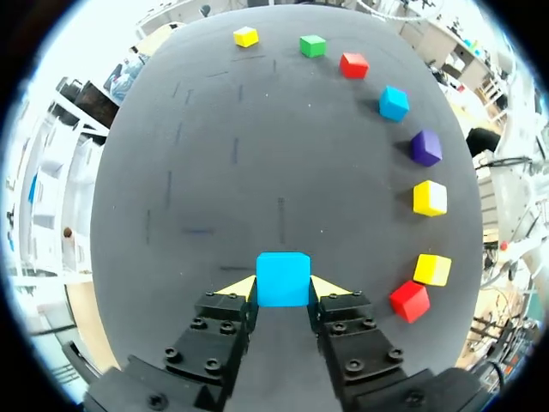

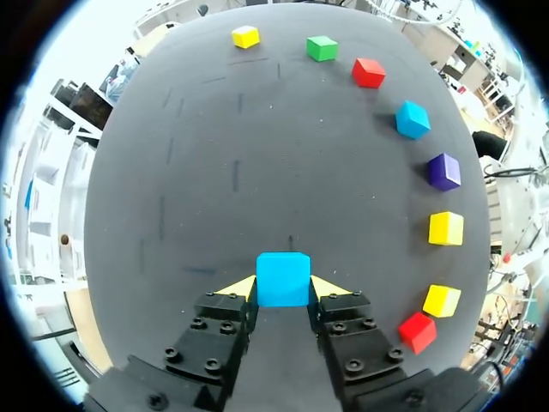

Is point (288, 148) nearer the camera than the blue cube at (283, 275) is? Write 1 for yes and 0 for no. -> 0
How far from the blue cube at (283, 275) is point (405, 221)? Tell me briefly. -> My estimate is 13.3 centimeters.
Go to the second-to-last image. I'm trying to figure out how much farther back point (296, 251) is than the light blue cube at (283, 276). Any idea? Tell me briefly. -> That's about 6.8 centimeters.
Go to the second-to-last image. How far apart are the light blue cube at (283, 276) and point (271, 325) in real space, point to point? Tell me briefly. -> It comes to 9.8 centimeters.
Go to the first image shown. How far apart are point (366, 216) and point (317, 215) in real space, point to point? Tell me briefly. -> Looks like 5.1 centimeters.
